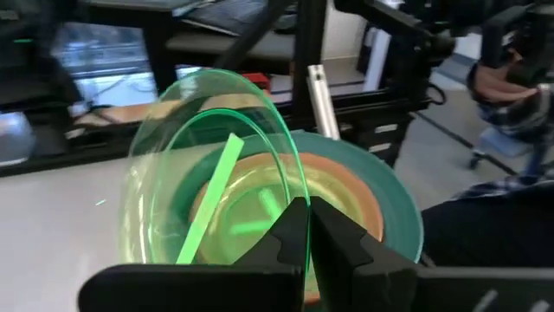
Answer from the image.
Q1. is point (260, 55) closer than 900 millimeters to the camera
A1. Yes.

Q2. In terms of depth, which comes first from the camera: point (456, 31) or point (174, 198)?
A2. In the depth comparison of point (456, 31) and point (174, 198), the closer one is point (174, 198).

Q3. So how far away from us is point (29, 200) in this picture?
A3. Measured from the camera, point (29, 200) is 325 millimeters away.

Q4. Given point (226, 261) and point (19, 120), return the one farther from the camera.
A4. Looking at point (226, 261) and point (19, 120), the one further back is point (19, 120).

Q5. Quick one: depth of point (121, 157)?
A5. The photo places point (121, 157) at a depth of 393 millimeters.

